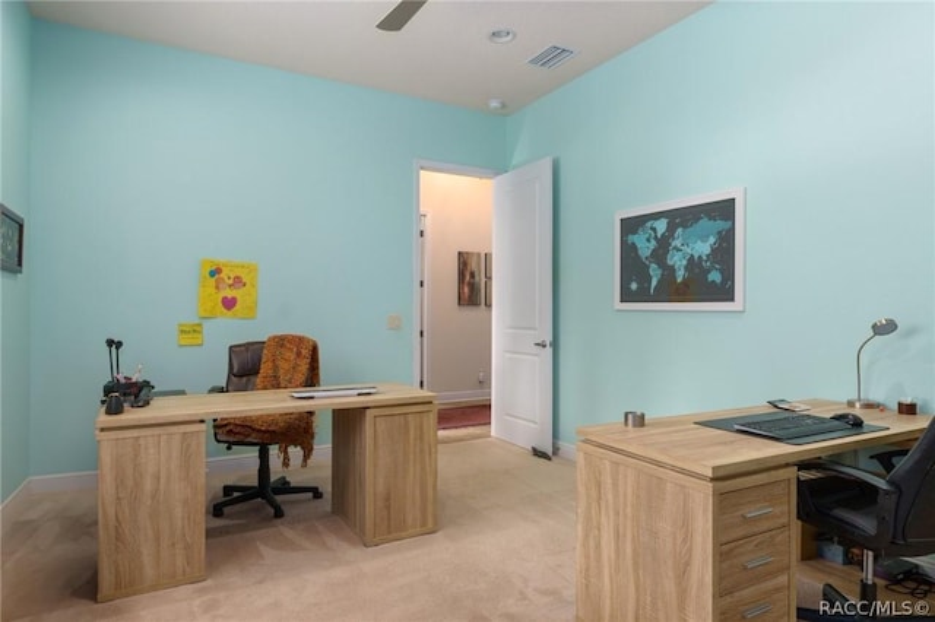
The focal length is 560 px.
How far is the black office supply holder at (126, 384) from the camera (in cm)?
253.7
